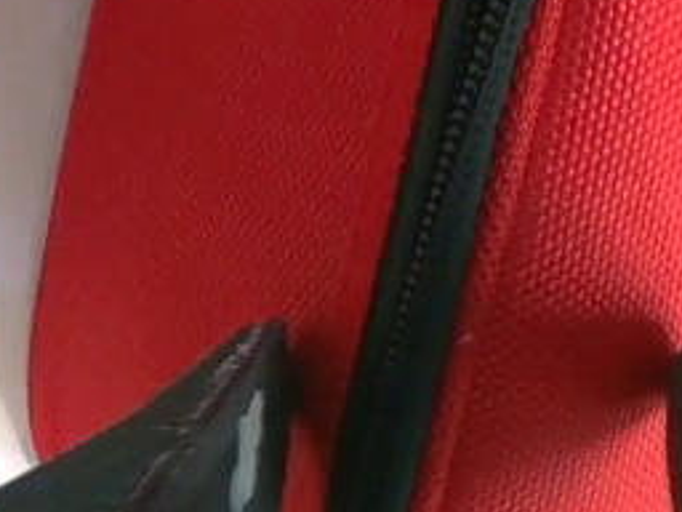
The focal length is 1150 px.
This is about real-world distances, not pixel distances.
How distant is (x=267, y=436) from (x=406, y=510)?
0.057 ft

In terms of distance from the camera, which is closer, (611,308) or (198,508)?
(198,508)

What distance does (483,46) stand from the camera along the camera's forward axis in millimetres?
115

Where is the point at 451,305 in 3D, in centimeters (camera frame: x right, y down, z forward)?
(1.2, 0.5, 12.1)

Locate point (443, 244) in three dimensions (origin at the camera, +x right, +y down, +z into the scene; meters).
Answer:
(0.011, -0.001, 0.119)

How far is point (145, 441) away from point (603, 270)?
0.182 ft

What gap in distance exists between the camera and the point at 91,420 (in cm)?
18.5

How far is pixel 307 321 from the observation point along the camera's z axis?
0.137 meters

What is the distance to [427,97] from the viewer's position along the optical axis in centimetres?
12.0

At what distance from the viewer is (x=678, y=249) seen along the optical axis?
138mm

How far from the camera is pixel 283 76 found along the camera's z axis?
142 millimetres

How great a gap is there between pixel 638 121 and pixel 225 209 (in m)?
0.055

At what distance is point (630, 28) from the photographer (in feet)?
0.396

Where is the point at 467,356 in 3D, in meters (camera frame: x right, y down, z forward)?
(0.014, 0.011, 0.122)

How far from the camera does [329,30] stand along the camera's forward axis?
13.4cm

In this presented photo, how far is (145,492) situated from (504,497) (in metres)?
0.052

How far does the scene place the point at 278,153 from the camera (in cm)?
14.2

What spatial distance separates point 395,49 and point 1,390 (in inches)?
4.54

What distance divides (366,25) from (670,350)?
0.185 ft
